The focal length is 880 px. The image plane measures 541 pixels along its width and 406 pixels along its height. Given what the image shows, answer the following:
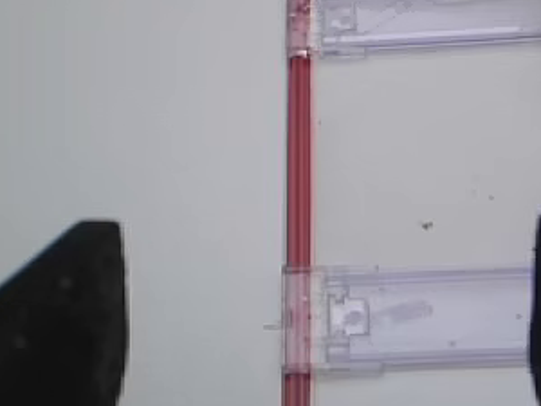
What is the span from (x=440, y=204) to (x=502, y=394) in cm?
7.5

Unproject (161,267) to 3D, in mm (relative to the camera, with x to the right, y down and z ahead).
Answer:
(-43, 25, 360)

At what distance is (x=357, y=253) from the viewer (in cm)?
35.1

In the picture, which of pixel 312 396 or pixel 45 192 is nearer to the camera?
pixel 312 396

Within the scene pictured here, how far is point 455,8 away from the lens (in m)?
0.395

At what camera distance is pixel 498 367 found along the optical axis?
12.82 inches

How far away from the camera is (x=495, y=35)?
1.265 ft

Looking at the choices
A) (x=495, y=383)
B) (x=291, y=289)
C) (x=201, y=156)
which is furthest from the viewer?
(x=201, y=156)

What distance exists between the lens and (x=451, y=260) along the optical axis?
0.345 metres

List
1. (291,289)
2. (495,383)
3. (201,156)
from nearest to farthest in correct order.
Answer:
(495,383) < (291,289) < (201,156)

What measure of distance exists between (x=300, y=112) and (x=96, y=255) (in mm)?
278

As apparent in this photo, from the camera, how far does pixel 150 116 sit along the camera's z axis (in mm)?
391

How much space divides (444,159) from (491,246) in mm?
41

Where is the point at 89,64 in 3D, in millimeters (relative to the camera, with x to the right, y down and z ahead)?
(-84, -64, 408)

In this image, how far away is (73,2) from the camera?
0.425 metres

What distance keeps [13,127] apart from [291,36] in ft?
0.425

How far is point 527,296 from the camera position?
0.334 m

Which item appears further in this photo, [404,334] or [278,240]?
[278,240]

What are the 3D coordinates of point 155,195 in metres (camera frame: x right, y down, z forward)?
(-0.047, -0.003, 0.374)

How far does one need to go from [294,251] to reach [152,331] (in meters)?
0.061

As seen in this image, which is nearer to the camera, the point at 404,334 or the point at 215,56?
the point at 404,334

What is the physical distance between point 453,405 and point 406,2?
7.09 inches

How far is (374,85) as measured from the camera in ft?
1.255
